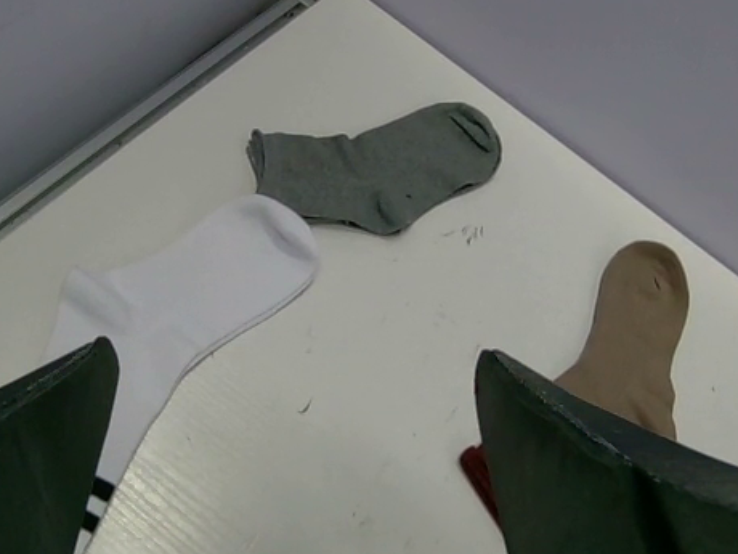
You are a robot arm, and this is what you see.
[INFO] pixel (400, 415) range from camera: 430 millimeters
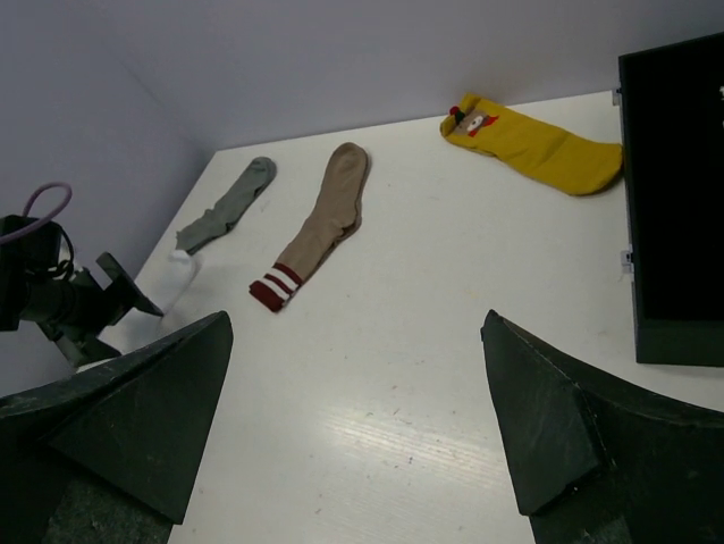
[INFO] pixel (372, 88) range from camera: 714 millimeters
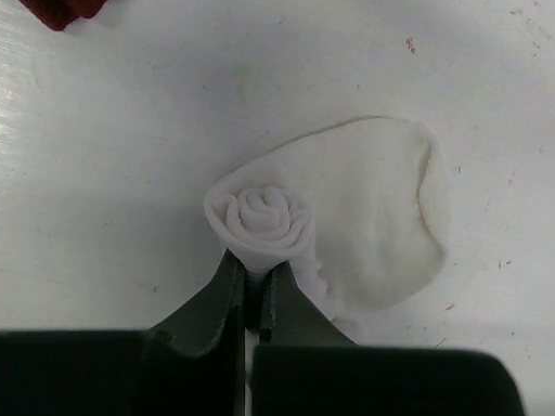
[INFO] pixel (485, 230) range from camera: 216 millimeters
